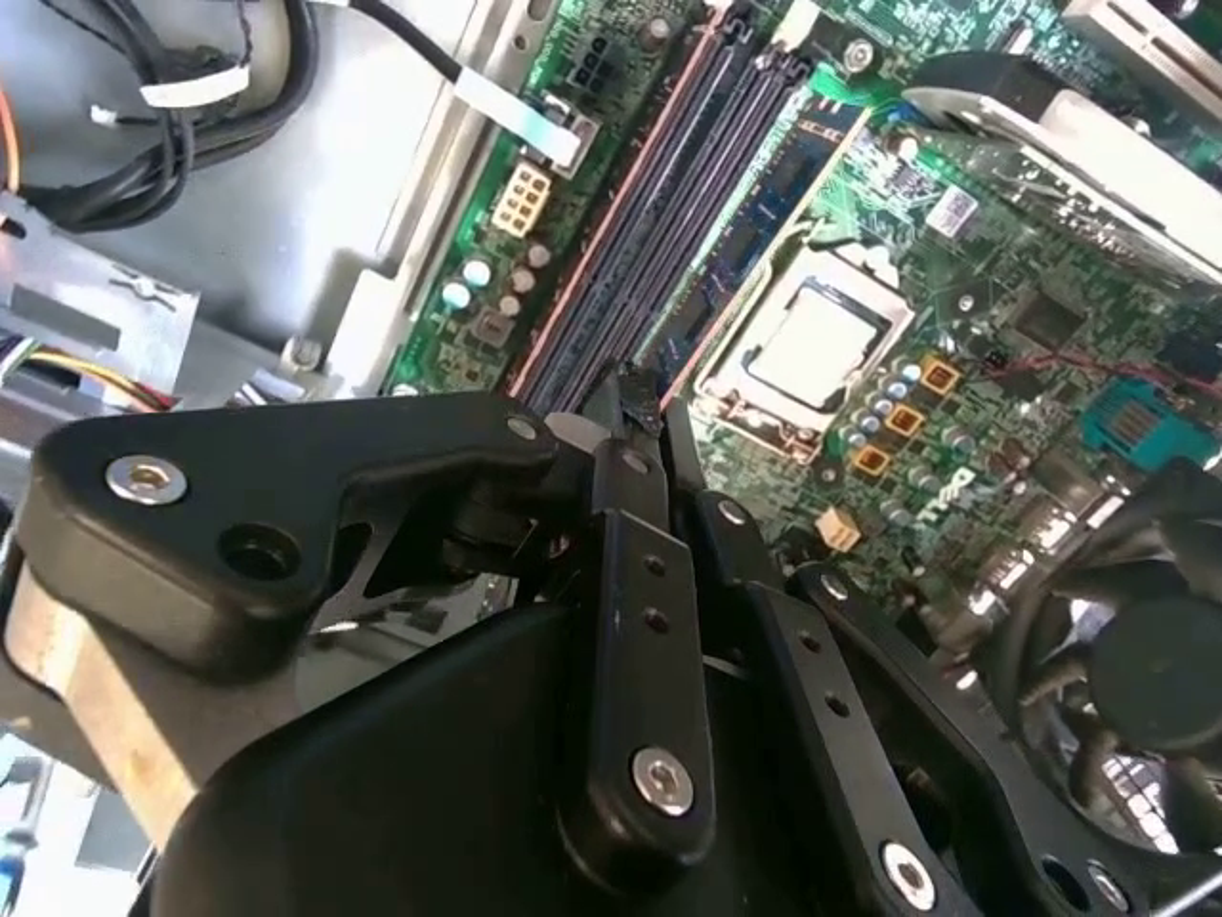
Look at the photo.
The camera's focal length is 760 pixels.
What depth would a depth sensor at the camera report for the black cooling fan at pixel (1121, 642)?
21.4 centimeters
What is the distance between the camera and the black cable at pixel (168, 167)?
20.8 centimeters
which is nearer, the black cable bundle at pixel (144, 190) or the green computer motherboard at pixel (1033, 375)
the black cable bundle
